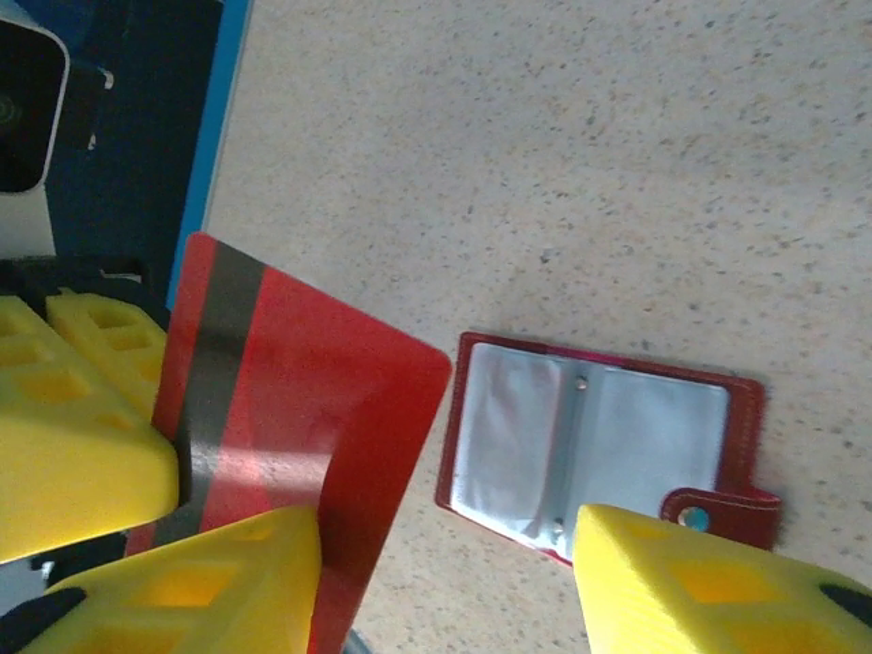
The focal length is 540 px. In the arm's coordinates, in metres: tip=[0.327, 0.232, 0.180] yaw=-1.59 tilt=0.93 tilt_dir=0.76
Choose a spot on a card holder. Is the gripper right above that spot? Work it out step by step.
Card holder: at (559, 429)
Where the gripper would land: (445, 530)
Error right in the image ≈ -0.073 m (as if seen from straight overhead; perspective puts the point's pixel right of the landing spot)
Error up in the image ≈ 0.013 m
Image right, in the arm's axes = (cos(yaw), sin(yaw)) = (cos(-1.59), sin(-1.59)) = (-0.019, -1.000)
Image up, in the arm's axes = (-sin(yaw), cos(yaw)) = (1.000, -0.019)
Move = error right × image right + error up × image up = -0.073 × (-0.019, -1.000) + 0.013 × (1.000, -0.019) = (0.014, 0.073) m
Goal = tip + move = (0.327, 0.232) + (0.014, 0.073) = (0.341, 0.305) m
Distance to move = √(0.014² + 0.073²) = 0.074 m
Lined up (within 0.02 m)? 0.074 ≥ 0.02, so no
